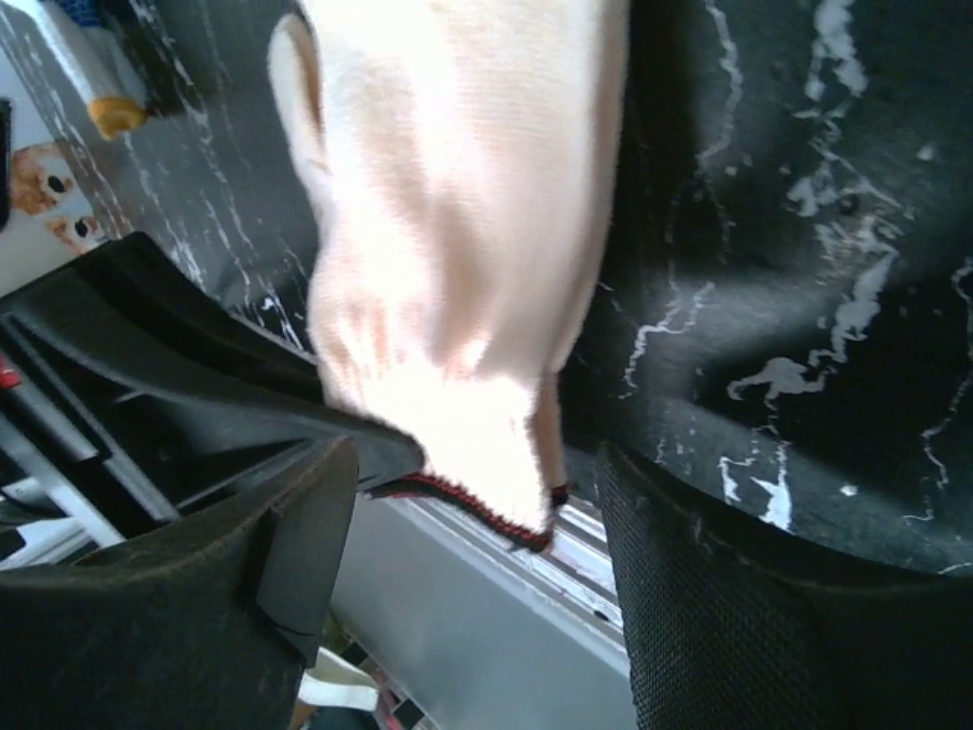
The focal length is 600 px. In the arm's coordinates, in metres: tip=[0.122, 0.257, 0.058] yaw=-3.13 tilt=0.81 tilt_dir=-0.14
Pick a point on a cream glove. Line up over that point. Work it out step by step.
Cream glove: at (450, 125)
Where the gripper would land: (512, 424)
Offset right in the image ≈ -0.030 m
Offset up in the image ≈ 0.066 m
Image right, in the arm's axes = (cos(yaw), sin(yaw)) = (cos(-3.13), sin(-3.13)) = (-1.000, -0.012)
Image up, in the arm's axes = (-sin(yaw), cos(yaw)) = (0.012, -1.000)
Move = offset right · image right + offset up · image up = -0.030 · (-1.000, -0.012) + 0.066 · (0.012, -1.000) = (0.031, -0.066) m
New position = tip + move = (0.122, 0.257) + (0.031, -0.066) = (0.153, 0.191) m
Distance to move = √(0.031² + (-0.066)²) = 0.073 m
Already lined up (within 0.02 m)? 0.073 ≥ 0.02, so no
